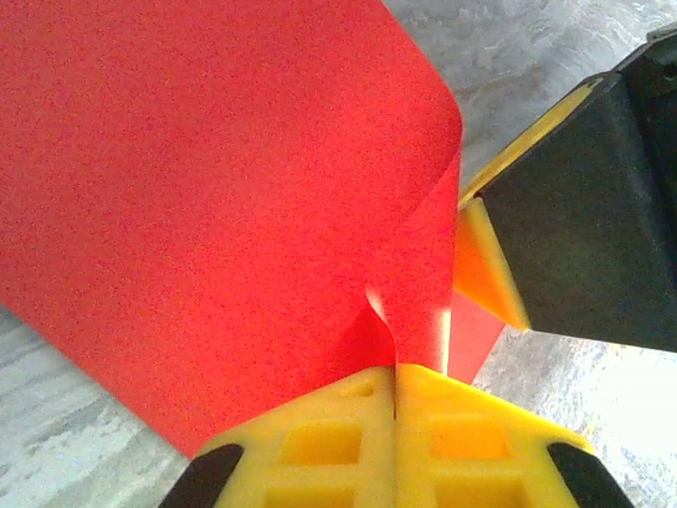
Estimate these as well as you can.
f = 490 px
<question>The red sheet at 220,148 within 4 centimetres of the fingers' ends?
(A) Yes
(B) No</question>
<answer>B</answer>
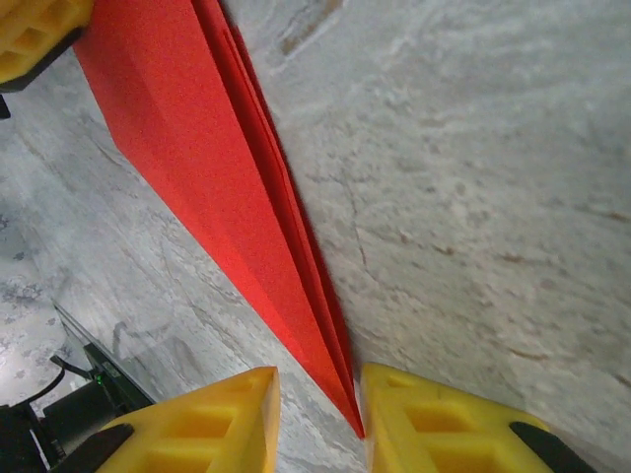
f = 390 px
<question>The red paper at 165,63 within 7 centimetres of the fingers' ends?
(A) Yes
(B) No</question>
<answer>B</answer>
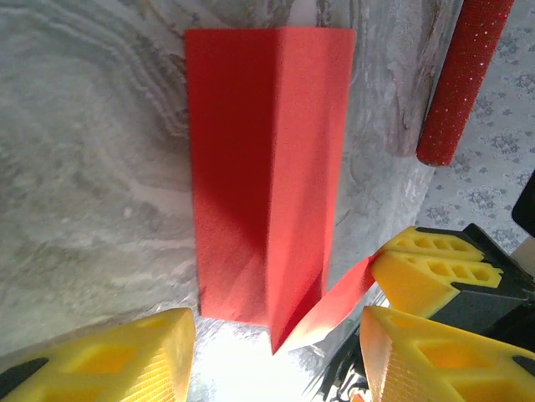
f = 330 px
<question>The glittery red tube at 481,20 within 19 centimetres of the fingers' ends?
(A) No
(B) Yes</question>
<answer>A</answer>
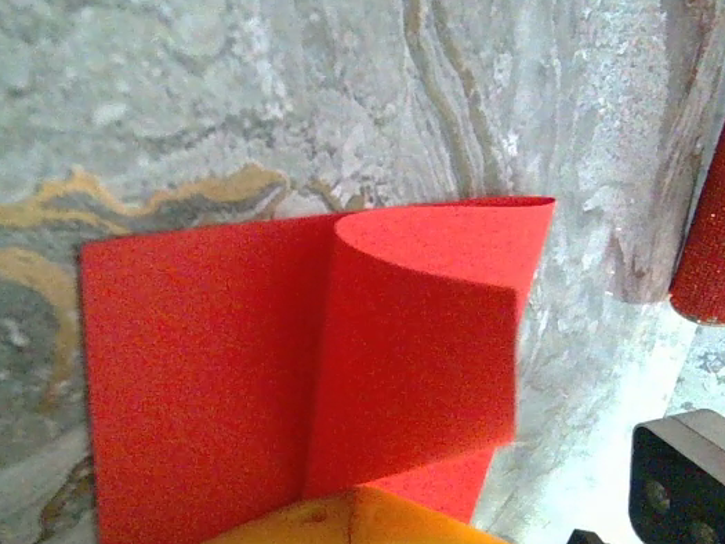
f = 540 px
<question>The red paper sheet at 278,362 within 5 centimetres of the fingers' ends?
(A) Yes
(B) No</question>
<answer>A</answer>
